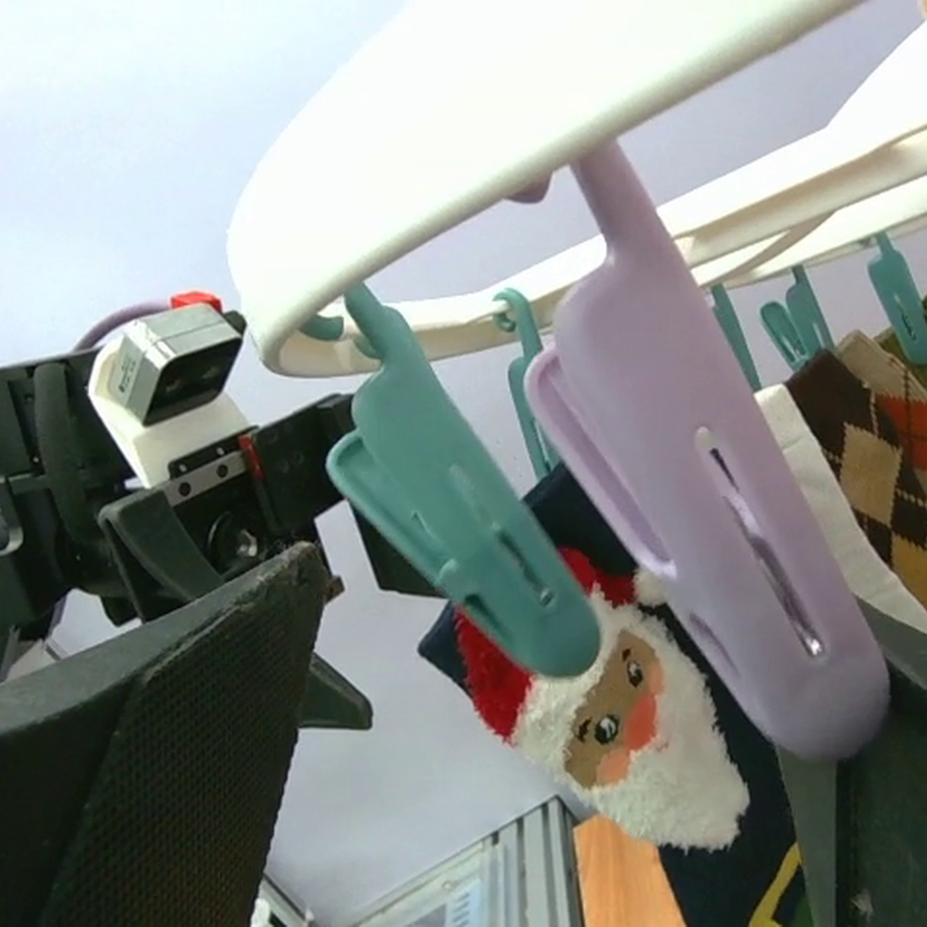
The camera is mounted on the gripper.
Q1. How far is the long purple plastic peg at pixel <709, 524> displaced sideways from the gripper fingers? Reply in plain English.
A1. Lining my fingers up with the long purple plastic peg at pixel <709, 524> takes a sideways move of 2.0 cm right.

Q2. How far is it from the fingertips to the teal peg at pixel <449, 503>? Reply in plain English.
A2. The teal peg at pixel <449, 503> sits 3.6 cm from the gripper's fingertips.

